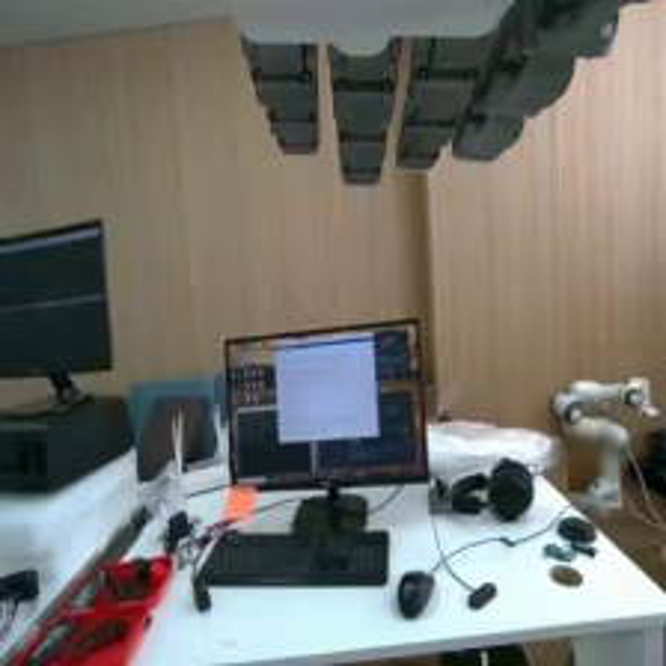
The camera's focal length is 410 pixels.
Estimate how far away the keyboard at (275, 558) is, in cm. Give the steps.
Real size ≈ 44.0 cm
Endpoints: (206, 558), (388, 558)
Size in pixels = 388 − 206 = 182 px
Distance from the camera = focal length × real size / size in pixels = 410 × 44.0 / 182 = 99.1 cm
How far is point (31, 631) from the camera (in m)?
0.860
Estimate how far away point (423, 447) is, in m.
1.056
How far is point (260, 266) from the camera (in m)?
2.730
